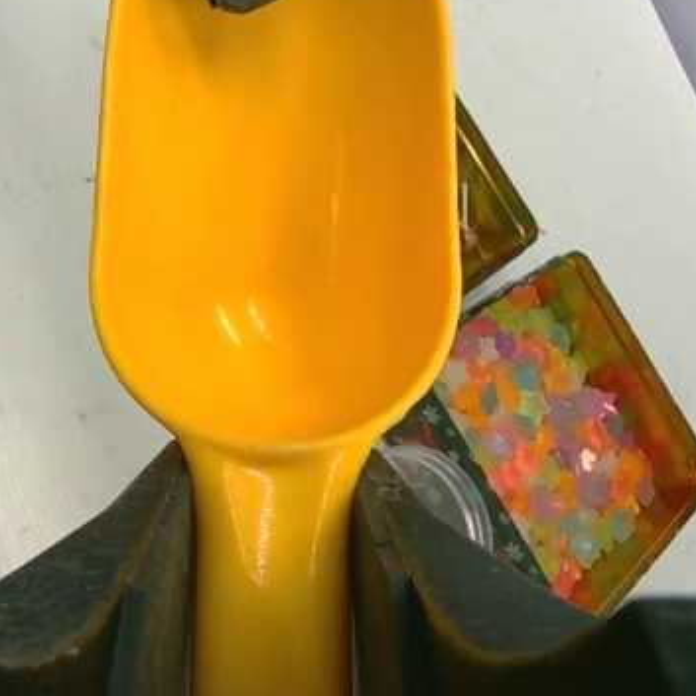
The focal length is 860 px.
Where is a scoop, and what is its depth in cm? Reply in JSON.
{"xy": [277, 233], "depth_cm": 15.2}
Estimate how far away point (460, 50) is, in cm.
61.8
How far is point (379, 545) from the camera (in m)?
0.096
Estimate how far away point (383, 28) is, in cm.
15.0
